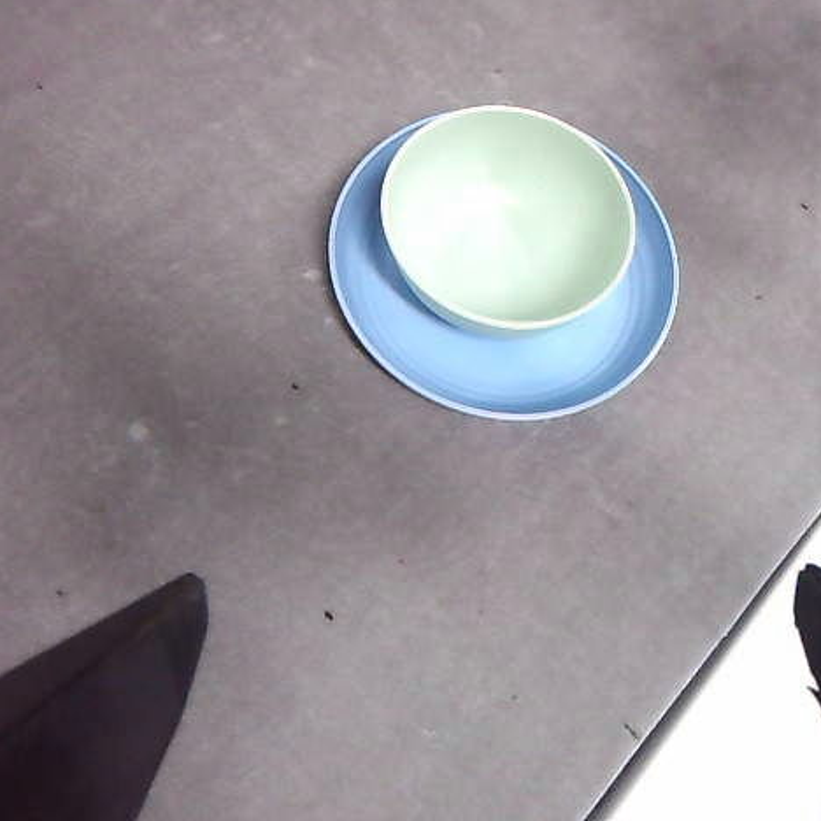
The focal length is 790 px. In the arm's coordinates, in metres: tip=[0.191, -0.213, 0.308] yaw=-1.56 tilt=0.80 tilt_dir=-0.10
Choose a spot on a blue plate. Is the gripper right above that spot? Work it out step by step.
Blue plate: pixel (623, 339)
Spot straight below the gripper: (437, 716)
Gap right in the image ≈ 0.100 m
Gap up in the image ≈ 0.204 m
Image right, in the arm's axes = (cos(yaw), sin(yaw)) = (cos(-1.56), sin(-1.56)) = (0.011, -1.000)
Image up, in the arm's axes = (-sin(yaw), cos(yaw)) = (1.000, 0.011)
Move = gap right · image right + gap up · image up = 0.100 · (0.011, -1.000) + 0.204 · (1.000, 0.011) = (0.205, -0.098) m
New position = tip + move = (0.191, -0.213) + (0.205, -0.098) = (0.396, -0.311) m
Distance to move = √(0.205² + (-0.098)²) = 0.227 m
Lined up (within 0.02 m)? 0.227 ≥ 0.02, so no
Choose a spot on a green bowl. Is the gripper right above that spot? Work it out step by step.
Green bowl: pixel (507, 216)
Spot straight below the gripper: (437, 716)
Gap right in the image ≈ 0.032 m
Gap up in the image ≈ 0.283 m
Image right, in the arm's axes = (cos(yaw), sin(yaw)) = (cos(-1.56), sin(-1.56)) = (0.011, -1.000)
Image up, in the arm's axes = (-sin(yaw), cos(yaw)) = (1.000, 0.011)
Move = gap right · image right + gap up · image up = 0.032 · (0.011, -1.000) + 0.283 · (1.000, 0.011) = (0.283, -0.029) m
New position = tip + move = (0.191, -0.213) + (0.283, -0.029) = (0.474, -0.242) m
Distance to move = √(0.283² + (-0.029)²) = 0.284 m
Lined up (within 0.02 m)? 0.284 ≥ 0.02, so no
